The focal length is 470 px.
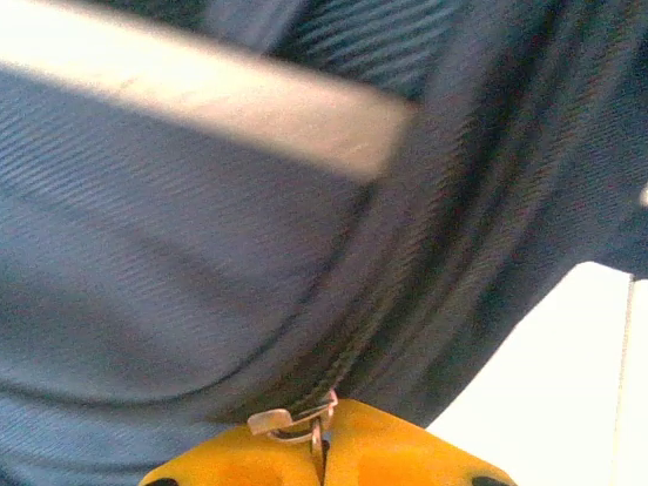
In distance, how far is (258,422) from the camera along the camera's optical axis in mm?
77

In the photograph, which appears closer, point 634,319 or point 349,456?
point 349,456

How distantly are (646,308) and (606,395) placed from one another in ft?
0.11

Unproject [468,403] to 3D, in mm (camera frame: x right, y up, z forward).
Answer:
(52, -58, 167)

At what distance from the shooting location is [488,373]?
6.48 inches

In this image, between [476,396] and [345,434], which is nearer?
[345,434]

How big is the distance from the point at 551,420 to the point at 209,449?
0.14m

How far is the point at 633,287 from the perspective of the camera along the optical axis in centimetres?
15.6

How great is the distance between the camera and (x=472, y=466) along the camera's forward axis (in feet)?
0.21

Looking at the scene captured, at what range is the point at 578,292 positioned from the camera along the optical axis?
159 millimetres

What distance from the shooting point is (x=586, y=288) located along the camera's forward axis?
6.23 inches

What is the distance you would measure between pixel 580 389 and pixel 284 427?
129 mm

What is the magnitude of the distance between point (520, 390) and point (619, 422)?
0.114 ft

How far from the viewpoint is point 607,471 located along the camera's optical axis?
0.534 feet

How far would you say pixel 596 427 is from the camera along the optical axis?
162mm

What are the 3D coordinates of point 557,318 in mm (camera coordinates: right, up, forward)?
(80, -26, 160)

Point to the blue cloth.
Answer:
[114, 277]
